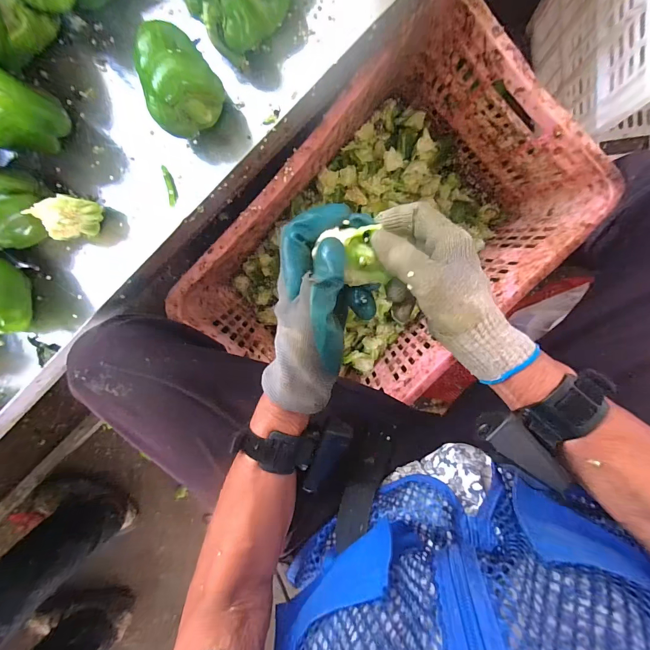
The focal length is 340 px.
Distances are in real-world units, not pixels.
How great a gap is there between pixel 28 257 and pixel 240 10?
0.352 m

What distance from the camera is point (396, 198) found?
58.5 centimetres

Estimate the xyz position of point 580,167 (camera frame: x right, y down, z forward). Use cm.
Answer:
(32.5, -20.1, 42.8)

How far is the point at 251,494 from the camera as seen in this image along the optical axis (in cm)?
28.9

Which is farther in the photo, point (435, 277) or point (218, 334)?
point (218, 334)

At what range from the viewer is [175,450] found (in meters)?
0.332

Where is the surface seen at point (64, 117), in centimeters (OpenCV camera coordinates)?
(-27.3, -21.8, 35.3)

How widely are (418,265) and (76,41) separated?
442 millimetres

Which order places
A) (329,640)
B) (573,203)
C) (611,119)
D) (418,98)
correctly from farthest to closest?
(418,98) > (573,203) > (611,119) > (329,640)

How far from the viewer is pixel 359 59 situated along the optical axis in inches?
13.84

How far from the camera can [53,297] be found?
0.400 meters

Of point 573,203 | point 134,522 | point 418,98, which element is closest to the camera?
point 573,203

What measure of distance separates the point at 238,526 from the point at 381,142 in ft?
2.049

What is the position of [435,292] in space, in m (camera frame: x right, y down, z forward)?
(0.083, -0.025, 0.254)

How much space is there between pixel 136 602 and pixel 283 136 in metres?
1.017

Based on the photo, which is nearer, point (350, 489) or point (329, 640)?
point (329, 640)

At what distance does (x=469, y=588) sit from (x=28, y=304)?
484mm

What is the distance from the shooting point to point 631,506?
0.238m

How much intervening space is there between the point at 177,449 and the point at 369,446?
20.9 centimetres

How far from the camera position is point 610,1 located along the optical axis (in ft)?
1.395

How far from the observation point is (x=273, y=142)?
14.27 inches

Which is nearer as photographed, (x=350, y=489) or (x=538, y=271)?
(x=350, y=489)

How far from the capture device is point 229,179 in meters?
0.363
